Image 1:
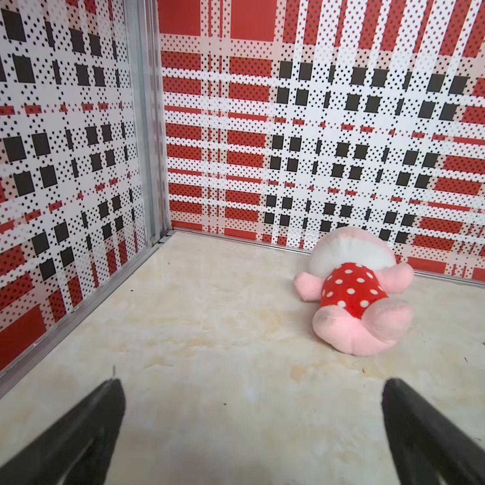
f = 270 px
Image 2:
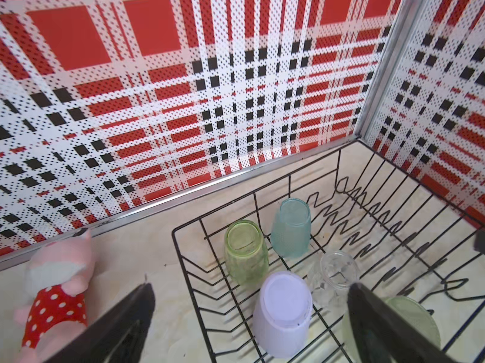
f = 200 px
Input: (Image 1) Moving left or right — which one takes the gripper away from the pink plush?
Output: left
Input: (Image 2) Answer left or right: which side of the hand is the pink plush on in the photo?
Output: left
